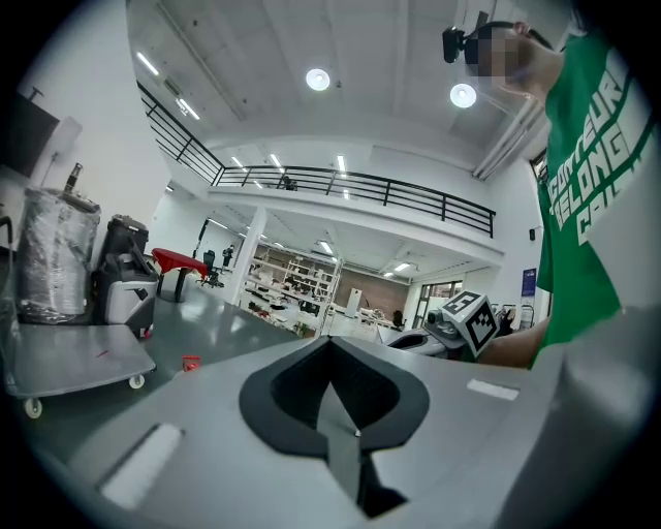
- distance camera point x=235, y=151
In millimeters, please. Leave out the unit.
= 5837
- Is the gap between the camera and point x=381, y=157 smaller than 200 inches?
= Yes
